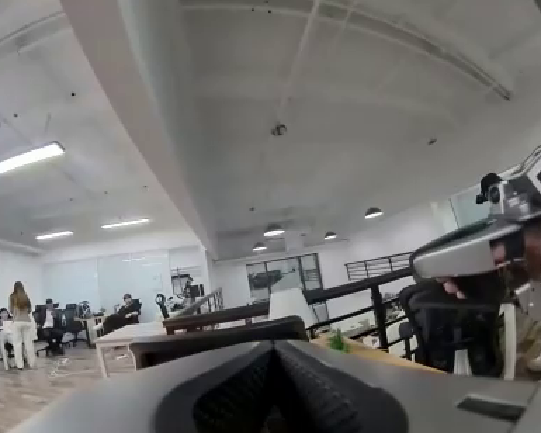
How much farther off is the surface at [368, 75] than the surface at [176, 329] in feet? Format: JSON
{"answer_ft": 4.8}
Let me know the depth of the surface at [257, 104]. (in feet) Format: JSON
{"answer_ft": 9.6}
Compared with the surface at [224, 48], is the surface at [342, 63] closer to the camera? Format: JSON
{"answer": false}
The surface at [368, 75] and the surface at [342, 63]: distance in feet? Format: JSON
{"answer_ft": 1.7}
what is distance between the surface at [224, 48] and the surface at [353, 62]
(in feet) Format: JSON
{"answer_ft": 5.4}
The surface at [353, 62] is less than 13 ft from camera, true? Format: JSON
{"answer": true}
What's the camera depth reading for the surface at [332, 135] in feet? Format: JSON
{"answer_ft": 12.6}
